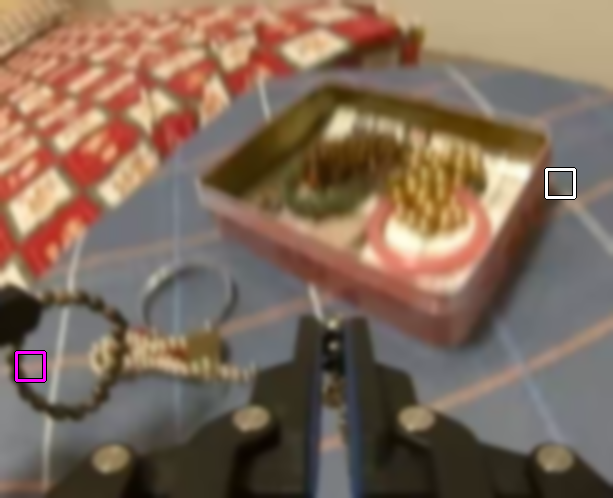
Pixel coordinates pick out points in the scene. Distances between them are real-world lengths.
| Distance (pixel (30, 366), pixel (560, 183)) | 39 centimeters |
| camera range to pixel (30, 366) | 27 centimeters |
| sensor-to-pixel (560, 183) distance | 28 centimeters |
